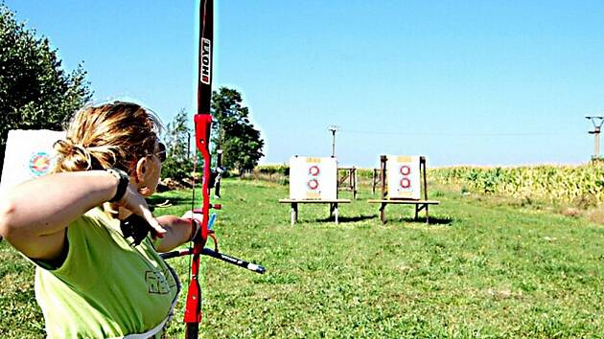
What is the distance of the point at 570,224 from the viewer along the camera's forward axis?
14.1 metres

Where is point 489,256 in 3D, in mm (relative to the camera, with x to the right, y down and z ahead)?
(2551, 1181, 8734)

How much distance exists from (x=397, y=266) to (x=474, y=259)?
1.19 meters

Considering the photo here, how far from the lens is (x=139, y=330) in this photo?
145 cm

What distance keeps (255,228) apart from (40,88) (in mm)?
7051

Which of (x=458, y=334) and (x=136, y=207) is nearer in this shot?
(x=136, y=207)

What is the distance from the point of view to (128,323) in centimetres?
142

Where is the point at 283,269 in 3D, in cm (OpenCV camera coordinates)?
(-21, 115, 734)

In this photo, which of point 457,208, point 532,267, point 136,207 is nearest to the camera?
point 136,207

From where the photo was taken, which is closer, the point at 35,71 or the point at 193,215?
the point at 193,215

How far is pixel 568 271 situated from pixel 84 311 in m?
7.37

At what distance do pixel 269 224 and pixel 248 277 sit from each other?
5.62 meters

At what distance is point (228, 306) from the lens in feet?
17.9

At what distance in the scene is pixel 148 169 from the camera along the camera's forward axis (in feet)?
4.72

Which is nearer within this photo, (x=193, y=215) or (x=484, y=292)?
(x=193, y=215)

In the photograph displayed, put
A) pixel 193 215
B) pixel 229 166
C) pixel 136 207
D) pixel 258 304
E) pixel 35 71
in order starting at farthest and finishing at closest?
pixel 229 166, pixel 35 71, pixel 258 304, pixel 193 215, pixel 136 207

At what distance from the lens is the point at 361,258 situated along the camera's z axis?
27.3 ft

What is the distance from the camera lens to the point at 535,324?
507cm

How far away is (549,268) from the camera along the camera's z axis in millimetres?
7789

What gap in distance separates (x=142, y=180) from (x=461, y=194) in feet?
85.9

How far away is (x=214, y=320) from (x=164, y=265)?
138 inches

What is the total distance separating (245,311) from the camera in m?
5.30

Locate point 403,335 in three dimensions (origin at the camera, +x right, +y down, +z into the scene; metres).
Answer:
(0.74, 1.22, 4.70)
